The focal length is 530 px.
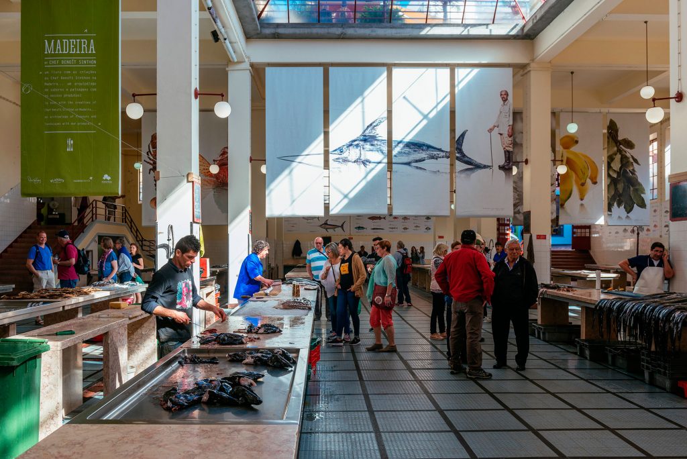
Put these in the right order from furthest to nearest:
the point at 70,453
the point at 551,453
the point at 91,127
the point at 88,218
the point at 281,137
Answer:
the point at 88,218 > the point at 281,137 > the point at 91,127 > the point at 551,453 > the point at 70,453

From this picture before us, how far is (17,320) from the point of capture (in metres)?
5.74

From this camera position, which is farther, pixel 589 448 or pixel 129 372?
pixel 129 372

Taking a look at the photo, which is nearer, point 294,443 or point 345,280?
point 294,443

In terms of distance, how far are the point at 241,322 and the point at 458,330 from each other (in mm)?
2863

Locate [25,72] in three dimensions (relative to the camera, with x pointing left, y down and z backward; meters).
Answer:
(3.72, -1.83, -6.17)

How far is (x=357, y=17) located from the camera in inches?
548

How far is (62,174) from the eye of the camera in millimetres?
6293

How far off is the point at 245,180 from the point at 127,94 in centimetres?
652

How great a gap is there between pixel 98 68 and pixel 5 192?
35.3ft

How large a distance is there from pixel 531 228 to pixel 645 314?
8.20m

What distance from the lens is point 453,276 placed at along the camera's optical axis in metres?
6.40

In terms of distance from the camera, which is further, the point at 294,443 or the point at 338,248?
the point at 338,248

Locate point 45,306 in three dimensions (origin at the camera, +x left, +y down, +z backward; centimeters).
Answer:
(357, 92, -634)

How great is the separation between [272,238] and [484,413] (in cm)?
1791

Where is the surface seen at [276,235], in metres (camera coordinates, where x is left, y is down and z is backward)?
(2.96, 0.25, -23.23)

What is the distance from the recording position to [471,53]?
14.2 m

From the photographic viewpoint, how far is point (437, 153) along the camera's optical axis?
46.6 ft

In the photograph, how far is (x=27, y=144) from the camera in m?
6.25

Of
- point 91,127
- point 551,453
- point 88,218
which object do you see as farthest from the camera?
point 88,218

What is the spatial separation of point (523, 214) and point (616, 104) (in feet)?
24.7

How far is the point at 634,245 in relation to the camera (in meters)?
21.6

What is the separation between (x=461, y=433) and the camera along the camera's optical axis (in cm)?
447
